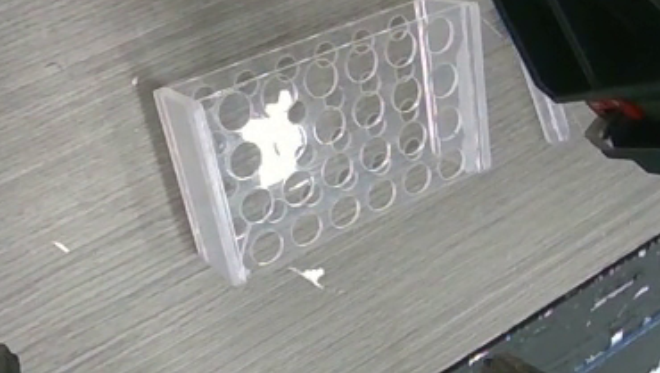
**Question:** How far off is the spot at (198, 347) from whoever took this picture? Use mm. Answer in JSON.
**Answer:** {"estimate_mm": 339}

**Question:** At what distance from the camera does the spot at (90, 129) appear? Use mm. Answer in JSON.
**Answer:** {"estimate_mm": 286}

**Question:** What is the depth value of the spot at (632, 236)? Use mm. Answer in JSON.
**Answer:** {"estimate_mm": 496}

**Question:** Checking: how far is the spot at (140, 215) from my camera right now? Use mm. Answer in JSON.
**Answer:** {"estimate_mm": 307}

